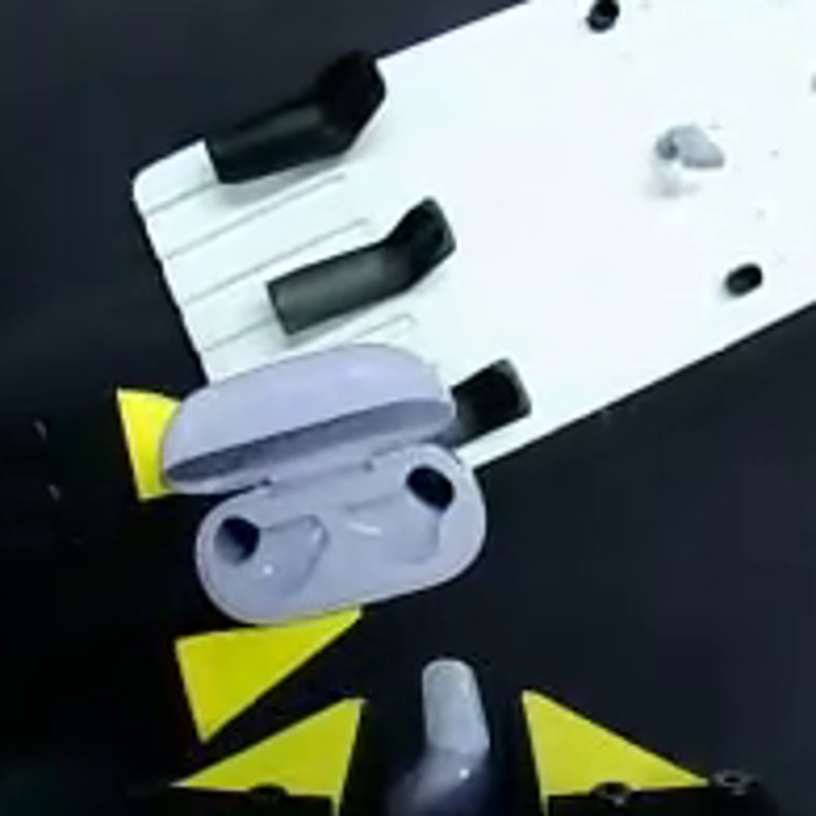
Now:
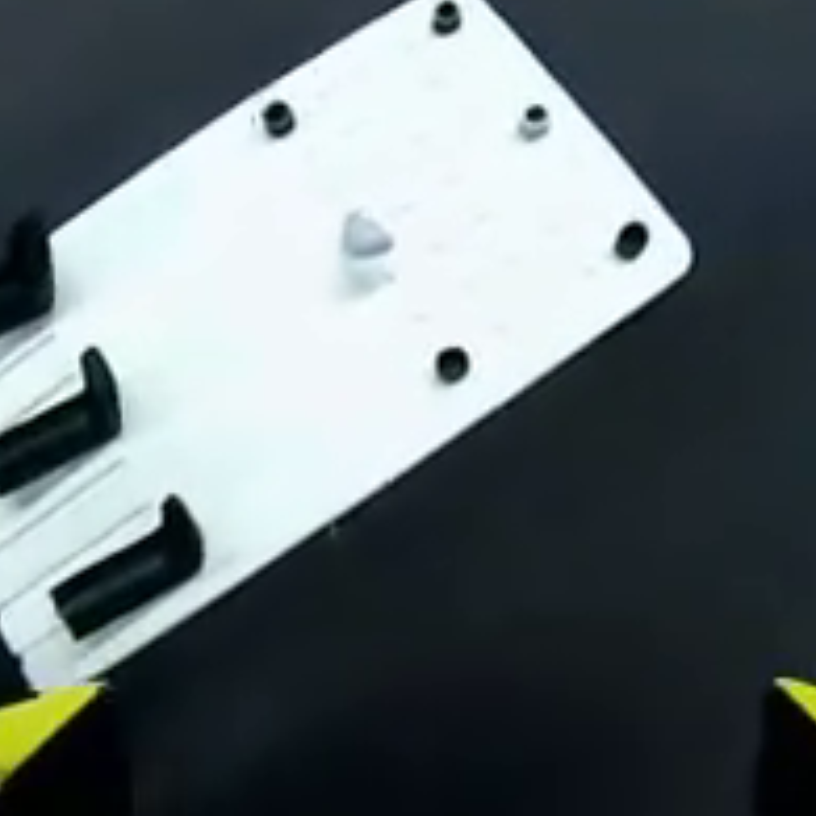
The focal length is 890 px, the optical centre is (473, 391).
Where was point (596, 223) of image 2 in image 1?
out of view
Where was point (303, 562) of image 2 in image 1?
[572, 441]
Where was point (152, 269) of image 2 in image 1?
[464, 131]
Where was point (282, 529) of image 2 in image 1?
[568, 407]
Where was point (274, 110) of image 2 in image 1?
[602, 5]
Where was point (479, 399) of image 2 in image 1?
[752, 316]
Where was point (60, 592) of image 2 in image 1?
hidden
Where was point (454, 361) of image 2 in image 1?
[745, 279]
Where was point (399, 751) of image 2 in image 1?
[642, 627]
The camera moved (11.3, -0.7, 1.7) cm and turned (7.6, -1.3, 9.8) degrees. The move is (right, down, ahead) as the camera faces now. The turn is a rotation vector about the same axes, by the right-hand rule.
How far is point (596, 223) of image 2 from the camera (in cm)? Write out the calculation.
Same point in image 1: out of view, so can't triangulate
Depth by eye ≈ 32.8 cm
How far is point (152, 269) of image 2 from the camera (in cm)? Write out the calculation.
Same point in image 1: (464, 131)
Lens distortion: too large to triangulate
Depth by eye ≈ 32.4 cm
